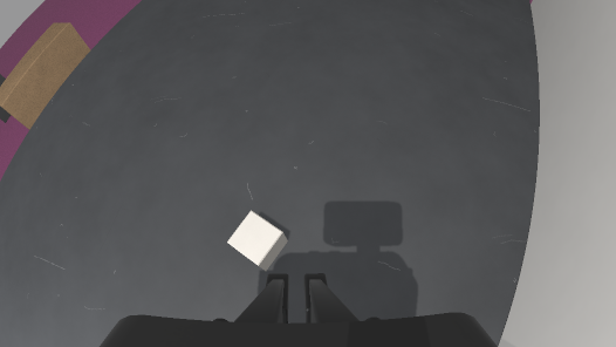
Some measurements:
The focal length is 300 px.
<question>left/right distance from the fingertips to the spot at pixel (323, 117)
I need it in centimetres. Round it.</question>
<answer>Right 3 centimetres.</answer>
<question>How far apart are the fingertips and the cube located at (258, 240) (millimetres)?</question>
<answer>About 102 millimetres.</answer>
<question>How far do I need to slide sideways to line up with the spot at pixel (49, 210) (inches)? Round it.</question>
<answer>Left 12 inches.</answer>
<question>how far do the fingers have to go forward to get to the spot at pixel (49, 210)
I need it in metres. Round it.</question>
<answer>About 0.17 metres.</answer>
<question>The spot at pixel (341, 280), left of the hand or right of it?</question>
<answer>Right.</answer>
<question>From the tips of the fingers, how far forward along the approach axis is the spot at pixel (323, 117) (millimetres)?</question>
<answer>About 192 millimetres.</answer>
